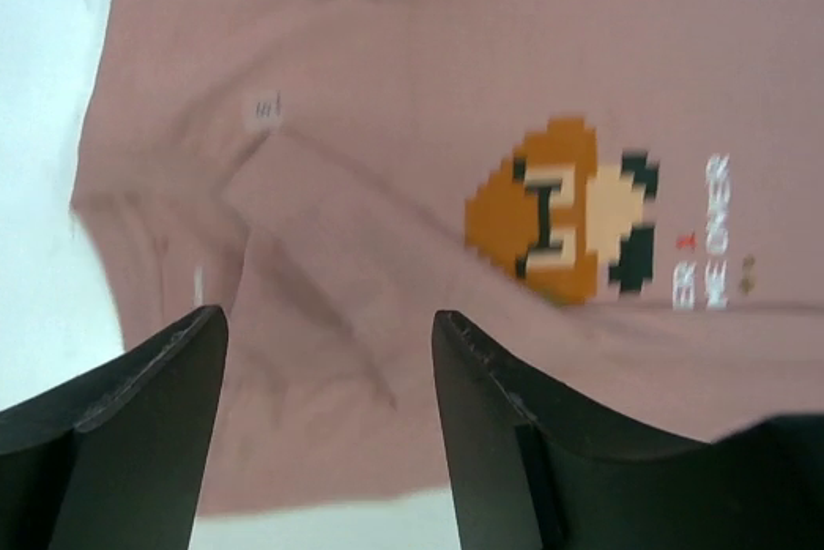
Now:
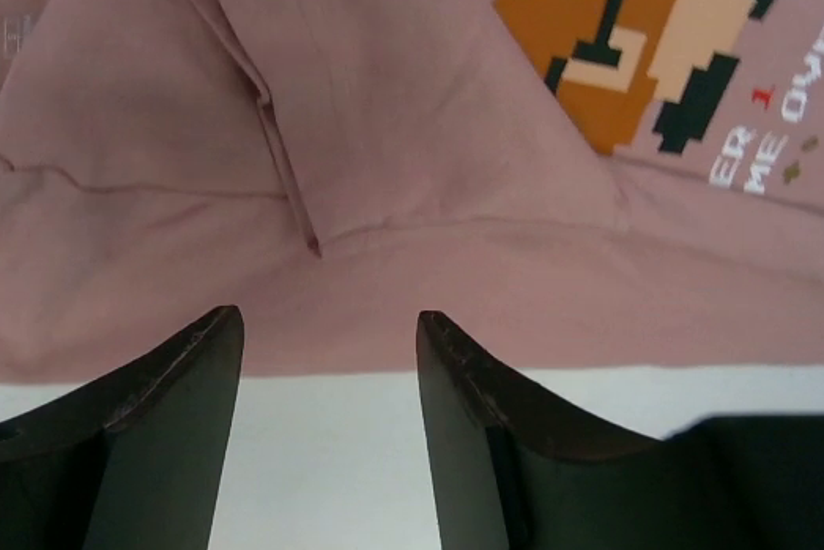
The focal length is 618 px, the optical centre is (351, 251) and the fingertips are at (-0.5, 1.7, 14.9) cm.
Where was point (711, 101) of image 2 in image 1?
[646, 254]
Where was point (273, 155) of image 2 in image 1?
[358, 353]
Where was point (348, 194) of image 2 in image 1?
[408, 366]
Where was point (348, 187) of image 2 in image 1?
[406, 361]
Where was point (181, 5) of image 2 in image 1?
[295, 287]
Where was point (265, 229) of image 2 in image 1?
[363, 397]
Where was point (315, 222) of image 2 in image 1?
[391, 385]
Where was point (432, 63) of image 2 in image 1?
[437, 283]
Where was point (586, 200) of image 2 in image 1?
[561, 343]
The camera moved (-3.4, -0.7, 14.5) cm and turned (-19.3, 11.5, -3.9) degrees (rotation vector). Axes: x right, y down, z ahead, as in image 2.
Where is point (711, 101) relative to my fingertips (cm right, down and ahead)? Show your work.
In image 1: (646, 254)
Lens distortion: small
With the camera's turn undone = (646, 254) rotated by (19.3, -11.5, 3.9) degrees = (521, 61)
Disparity in x = 521 - 711 = -190 px
Pixels from centre = 521 - 351 = 170 px
Depth = (focal length · move right - pixels from centre · move ahead) / disparity = (618 · (-3.4) - 170 · 14.5) / (-190) = (-2101.2 - 2465) / (-190) = -4566.2 / (-190) = 24.0 cm
Right of the camera ≈ 14.2 cm
Down from the camera ≈ -5.9 cm
Offset = (right, down, depth) - fingertips = (14.2, -5.9, 24.0) - (-0.5, 1.7, 14.9) = (14.7, -7.6, 9.1) cm
Between the fingers? no
